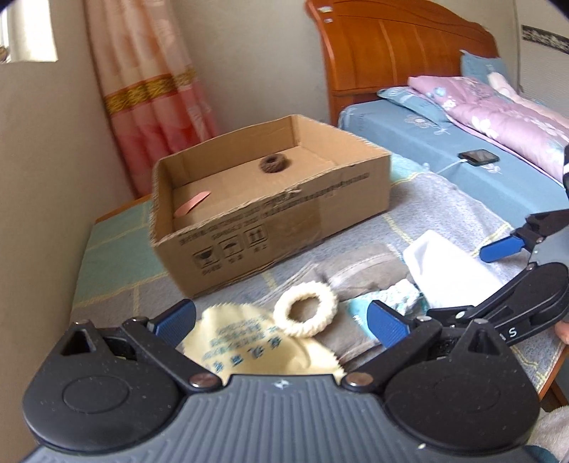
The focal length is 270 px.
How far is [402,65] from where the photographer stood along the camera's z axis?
1.053 metres

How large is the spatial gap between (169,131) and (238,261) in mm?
667

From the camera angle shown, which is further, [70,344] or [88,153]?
[88,153]

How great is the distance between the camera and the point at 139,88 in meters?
0.610

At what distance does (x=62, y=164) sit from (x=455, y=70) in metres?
1.898

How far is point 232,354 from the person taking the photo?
15.9 centimetres

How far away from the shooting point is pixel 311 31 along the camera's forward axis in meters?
0.996

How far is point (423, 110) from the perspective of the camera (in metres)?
0.875

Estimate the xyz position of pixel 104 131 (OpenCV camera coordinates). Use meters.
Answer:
(-0.504, -0.307, 0.588)

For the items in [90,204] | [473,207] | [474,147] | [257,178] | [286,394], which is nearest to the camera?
[286,394]

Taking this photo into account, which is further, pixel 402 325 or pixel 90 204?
pixel 90 204

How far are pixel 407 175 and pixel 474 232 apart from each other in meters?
0.145

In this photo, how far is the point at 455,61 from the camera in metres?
1.098

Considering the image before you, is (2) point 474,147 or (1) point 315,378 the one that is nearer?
(1) point 315,378

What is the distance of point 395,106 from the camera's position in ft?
3.366

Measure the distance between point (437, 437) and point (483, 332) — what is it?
0.193 feet

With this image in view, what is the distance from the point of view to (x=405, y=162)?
0.389 metres

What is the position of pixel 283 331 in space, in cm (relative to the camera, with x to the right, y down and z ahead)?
(0.1, 6.3, 17.6)

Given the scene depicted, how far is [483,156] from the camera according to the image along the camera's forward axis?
1.967 ft

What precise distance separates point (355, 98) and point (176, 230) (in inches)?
44.22

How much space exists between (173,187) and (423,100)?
40.61 inches

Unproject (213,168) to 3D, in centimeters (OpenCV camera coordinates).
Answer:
(-11.4, -12.0, 42.9)

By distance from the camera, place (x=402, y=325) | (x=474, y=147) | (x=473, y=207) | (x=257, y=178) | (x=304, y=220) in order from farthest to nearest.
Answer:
(x=474, y=147), (x=257, y=178), (x=473, y=207), (x=304, y=220), (x=402, y=325)
